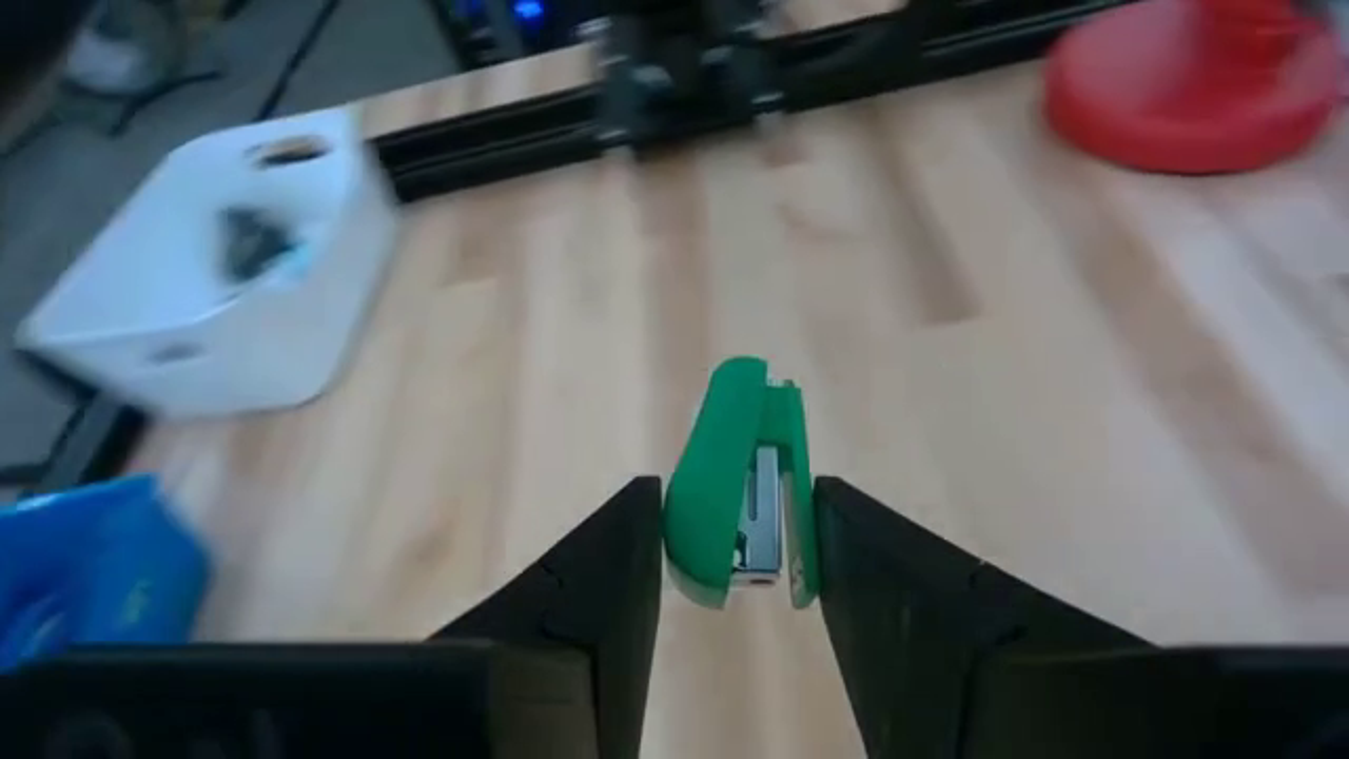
What's the physical length of the green stapler? Answer in centimetres. Round it. Just the number.

4

To pick up the green stapler, how wide is it across? Answer in centimetres. Round it. Just the number.

2

